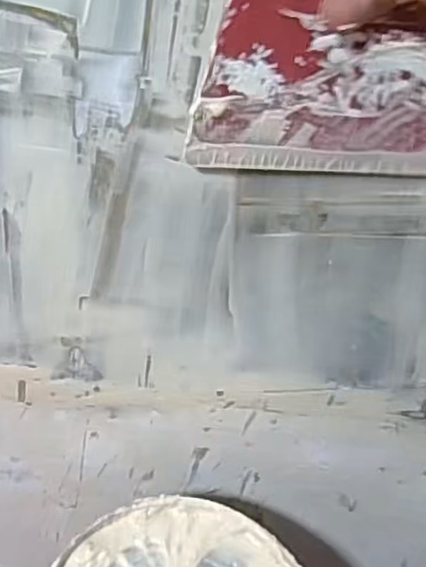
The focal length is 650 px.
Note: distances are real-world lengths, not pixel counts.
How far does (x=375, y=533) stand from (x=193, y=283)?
252mm

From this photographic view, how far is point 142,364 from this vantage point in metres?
0.37

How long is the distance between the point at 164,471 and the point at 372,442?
0.13 meters

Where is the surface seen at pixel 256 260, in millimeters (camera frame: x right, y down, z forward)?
(21, -12, 330)

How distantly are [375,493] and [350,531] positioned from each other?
1.58 inches

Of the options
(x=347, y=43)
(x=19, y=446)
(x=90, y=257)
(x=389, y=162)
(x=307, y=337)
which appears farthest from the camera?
(x=19, y=446)

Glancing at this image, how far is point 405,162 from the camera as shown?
0.29 metres

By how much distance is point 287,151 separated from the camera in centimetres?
28.1

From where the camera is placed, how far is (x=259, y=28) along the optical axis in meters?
0.24

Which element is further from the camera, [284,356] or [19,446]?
[19,446]

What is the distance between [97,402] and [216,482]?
0.343 feet

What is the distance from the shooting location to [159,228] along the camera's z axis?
318 mm

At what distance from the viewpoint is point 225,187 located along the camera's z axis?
30.6cm

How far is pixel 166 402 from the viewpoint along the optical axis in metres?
0.39

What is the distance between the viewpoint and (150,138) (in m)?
0.29

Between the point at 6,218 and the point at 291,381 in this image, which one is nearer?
the point at 6,218

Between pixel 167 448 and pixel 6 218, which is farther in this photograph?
pixel 167 448

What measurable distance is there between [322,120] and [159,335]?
151 mm

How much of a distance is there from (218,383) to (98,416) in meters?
0.08

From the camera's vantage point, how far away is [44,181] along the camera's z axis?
0.989 ft

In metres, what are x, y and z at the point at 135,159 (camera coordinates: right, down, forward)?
(-0.036, -0.057, 0.296)

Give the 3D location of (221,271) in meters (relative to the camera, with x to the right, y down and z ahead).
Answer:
(0.004, -0.006, 0.334)

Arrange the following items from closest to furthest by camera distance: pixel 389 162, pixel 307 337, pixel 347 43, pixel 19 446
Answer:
pixel 347 43, pixel 389 162, pixel 307 337, pixel 19 446
